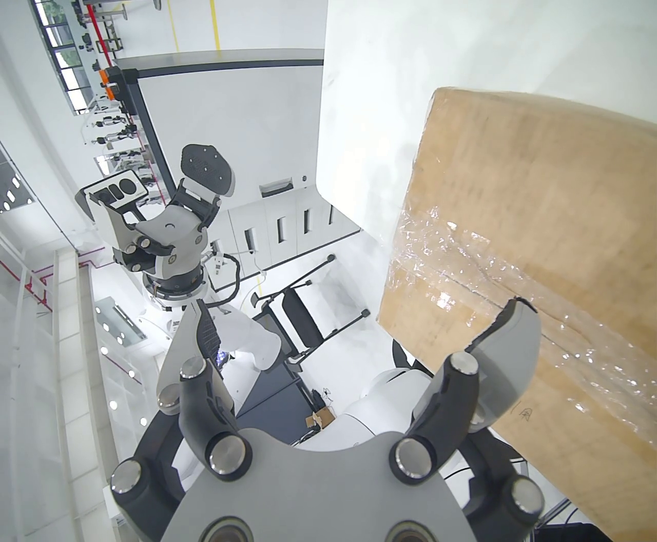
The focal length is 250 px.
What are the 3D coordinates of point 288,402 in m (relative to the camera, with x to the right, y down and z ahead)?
(-0.384, 1.385, 2.683)

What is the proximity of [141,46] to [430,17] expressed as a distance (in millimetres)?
4638

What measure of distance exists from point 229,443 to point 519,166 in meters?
0.18

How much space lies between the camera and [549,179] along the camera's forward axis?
0.398ft

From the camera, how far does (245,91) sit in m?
0.62

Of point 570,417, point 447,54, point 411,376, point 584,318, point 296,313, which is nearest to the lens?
point 584,318

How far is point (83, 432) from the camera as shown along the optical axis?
3635mm

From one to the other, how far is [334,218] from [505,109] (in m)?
1.07

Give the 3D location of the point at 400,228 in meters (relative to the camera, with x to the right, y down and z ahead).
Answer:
(0.069, -0.041, 0.222)

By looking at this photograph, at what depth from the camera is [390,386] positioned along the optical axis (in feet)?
1.75

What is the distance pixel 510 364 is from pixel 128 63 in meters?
0.79

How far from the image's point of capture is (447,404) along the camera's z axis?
0.07 meters

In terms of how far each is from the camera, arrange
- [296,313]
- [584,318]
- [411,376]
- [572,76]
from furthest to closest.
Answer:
[296,313] > [411,376] > [572,76] > [584,318]

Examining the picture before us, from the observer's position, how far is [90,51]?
2.93m

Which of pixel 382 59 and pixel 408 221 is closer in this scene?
pixel 408 221

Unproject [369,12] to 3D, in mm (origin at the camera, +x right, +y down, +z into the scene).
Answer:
(65, -372, 312)

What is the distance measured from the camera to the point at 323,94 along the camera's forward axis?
1.495 feet

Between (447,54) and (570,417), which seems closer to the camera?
(570,417)

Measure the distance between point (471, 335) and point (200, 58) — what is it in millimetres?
777

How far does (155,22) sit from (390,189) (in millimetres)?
4028

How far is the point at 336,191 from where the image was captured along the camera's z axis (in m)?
0.55

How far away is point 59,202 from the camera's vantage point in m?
3.98

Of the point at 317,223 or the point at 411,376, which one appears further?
the point at 317,223
